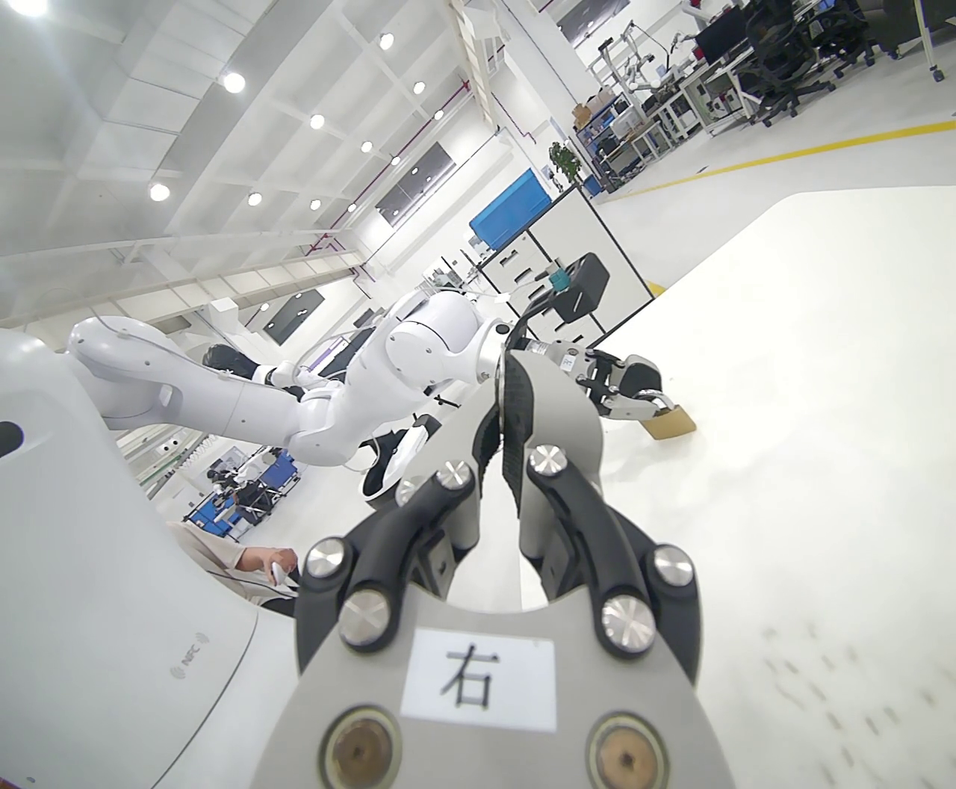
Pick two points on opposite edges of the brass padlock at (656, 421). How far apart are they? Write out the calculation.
True size ≈ 3.8 cm
Edges: (647, 431), (674, 404)
Size in pixels = sqrt((674 - 647)^2 + (431 - 404)^2) = 38 px
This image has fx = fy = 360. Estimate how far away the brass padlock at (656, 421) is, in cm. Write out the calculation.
Depth = focal length * true size / size in pixels = 360 * 3.8 / 38 = 36.0 cm
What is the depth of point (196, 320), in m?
4.42
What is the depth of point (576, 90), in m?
4.33
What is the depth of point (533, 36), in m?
4.17
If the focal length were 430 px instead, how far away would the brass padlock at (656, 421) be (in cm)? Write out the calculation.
Depth = focal length * true size / size in pixels = 430 * 3.8 / 38 = 43.0 cm
